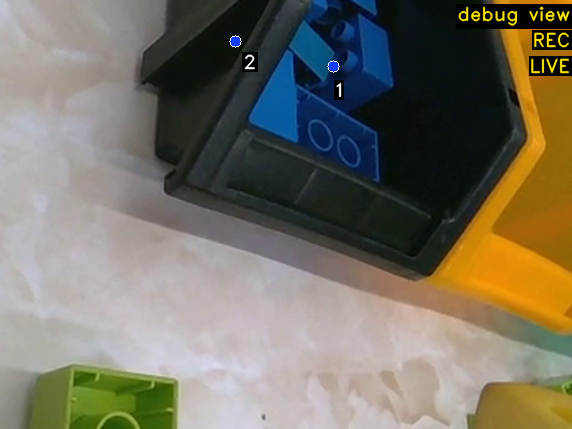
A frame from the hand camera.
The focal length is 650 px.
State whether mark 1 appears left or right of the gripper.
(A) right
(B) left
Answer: (A)
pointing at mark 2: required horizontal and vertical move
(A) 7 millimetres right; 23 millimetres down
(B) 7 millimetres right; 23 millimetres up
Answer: (B)
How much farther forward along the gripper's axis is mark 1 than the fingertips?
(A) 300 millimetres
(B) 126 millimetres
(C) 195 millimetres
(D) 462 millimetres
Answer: (C)
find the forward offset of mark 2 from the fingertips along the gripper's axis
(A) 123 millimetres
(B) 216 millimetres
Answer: (A)
